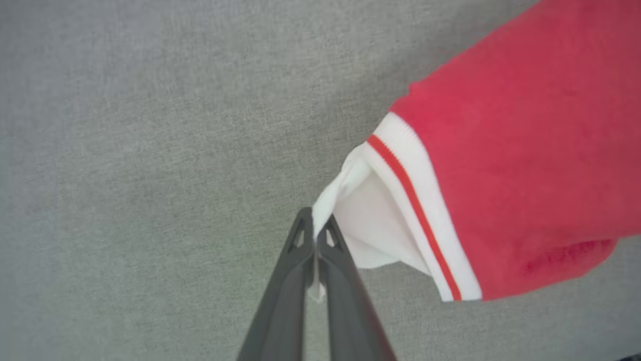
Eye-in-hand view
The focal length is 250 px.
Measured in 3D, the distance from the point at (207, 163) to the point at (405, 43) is 14 cm.
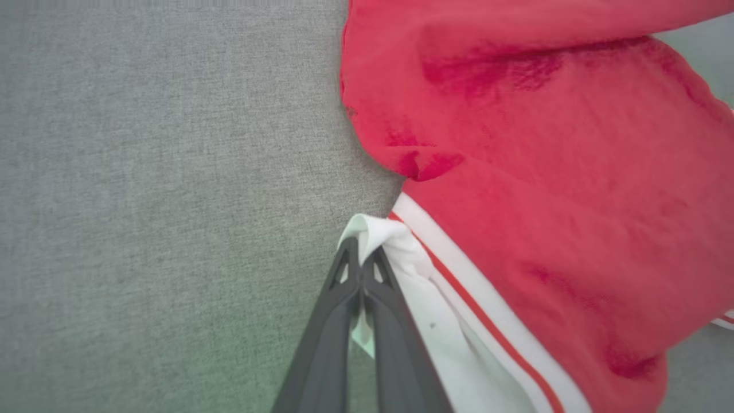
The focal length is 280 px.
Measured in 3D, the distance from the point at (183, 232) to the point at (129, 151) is 5 cm.
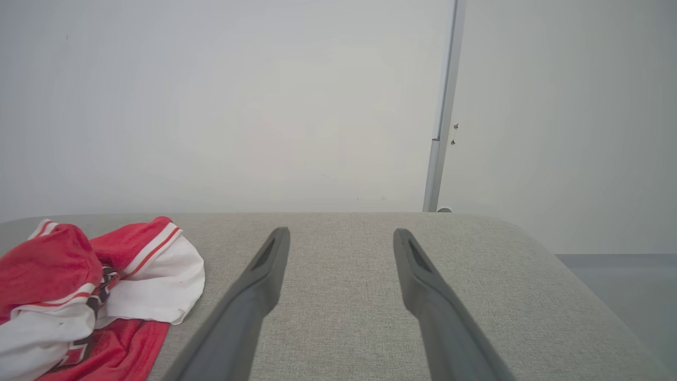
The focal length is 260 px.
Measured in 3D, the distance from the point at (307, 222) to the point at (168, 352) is 25 cm.
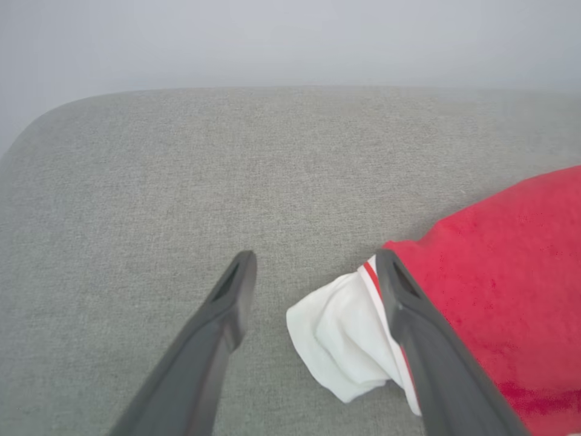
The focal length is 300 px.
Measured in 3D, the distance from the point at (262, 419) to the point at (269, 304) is 7 cm.
